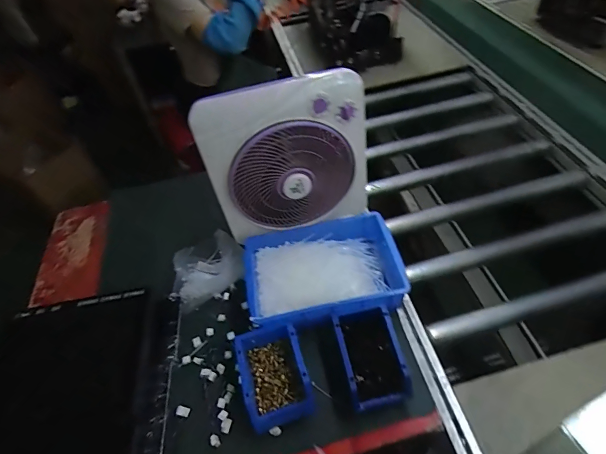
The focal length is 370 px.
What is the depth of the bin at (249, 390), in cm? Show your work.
Opposite edges: (257, 329), (285, 424)
Real size ≈ 17.1 cm
Size in the image = √((285 − 257)² + (424 − 329)²) = 99 px
Distance from the camera = focal length × real size ÷ size in the image = 370 × 17.1 ÷ 99 = 63.9 cm
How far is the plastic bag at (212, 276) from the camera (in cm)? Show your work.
Opposite edges: (172, 293), (243, 250)
Real size ≈ 18.3 cm
Size in the image = √((243 − 172)² + (293 − 250)²) = 83 px
Distance from the camera = focal length × real size ÷ size in the image = 370 × 18.3 ÷ 83 = 81.6 cm
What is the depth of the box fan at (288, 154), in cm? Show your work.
Opposite edges: (196, 146), (365, 103)
Real size ≈ 35.2 cm
Size in the image = √((365 − 196)² + (146 − 103)²) = 174 px
Distance from the camera = focal length × real size ÷ size in the image = 370 × 35.2 ÷ 174 = 74.9 cm
